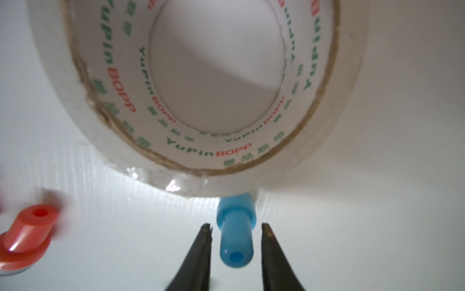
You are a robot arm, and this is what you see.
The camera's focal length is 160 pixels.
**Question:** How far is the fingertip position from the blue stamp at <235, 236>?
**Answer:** 0.6 inches

